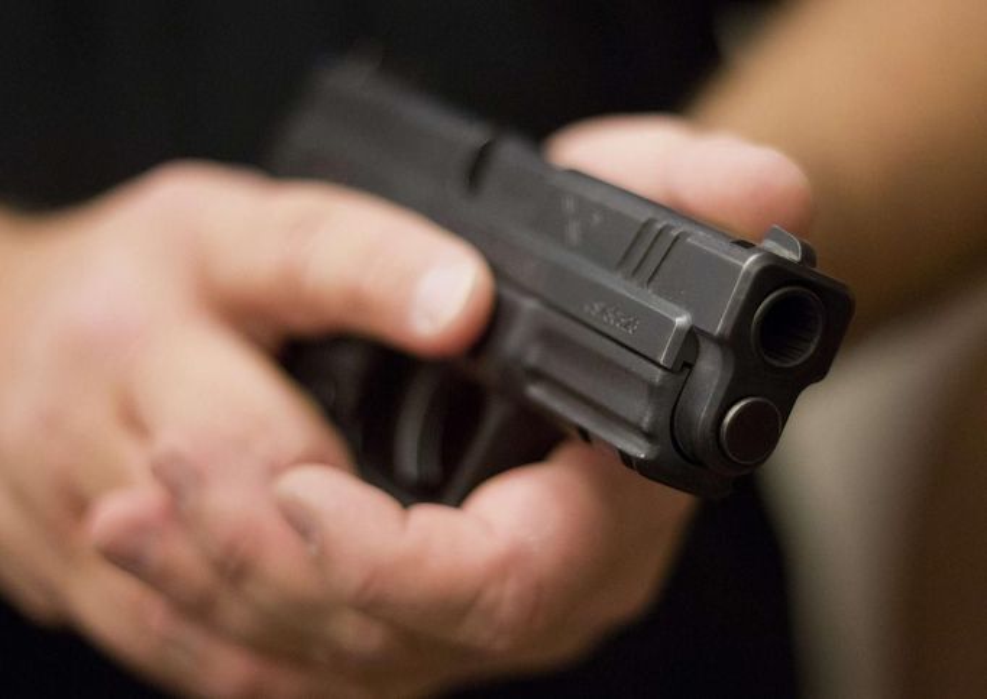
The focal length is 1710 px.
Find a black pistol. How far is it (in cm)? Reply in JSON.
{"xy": [559, 313], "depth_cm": 37.5}
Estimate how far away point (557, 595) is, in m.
0.39
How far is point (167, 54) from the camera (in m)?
0.55
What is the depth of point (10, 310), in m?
0.49
